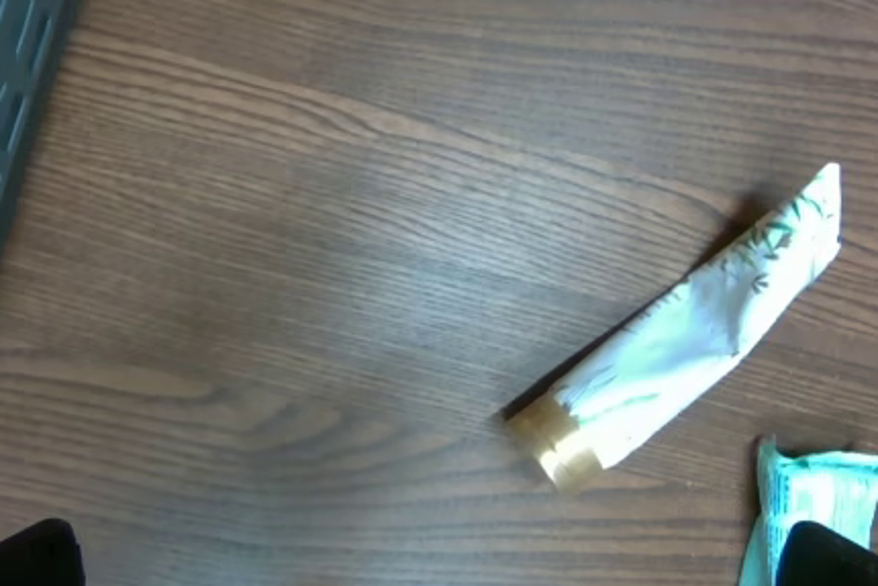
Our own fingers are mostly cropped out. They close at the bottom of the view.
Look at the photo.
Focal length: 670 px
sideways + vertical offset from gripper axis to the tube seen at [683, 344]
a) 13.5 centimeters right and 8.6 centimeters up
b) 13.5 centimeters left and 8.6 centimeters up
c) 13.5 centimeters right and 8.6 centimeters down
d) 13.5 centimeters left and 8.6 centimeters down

c) 13.5 centimeters right and 8.6 centimeters down

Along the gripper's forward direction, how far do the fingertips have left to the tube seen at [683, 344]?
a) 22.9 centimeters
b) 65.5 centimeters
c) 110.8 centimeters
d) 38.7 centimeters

a) 22.9 centimeters

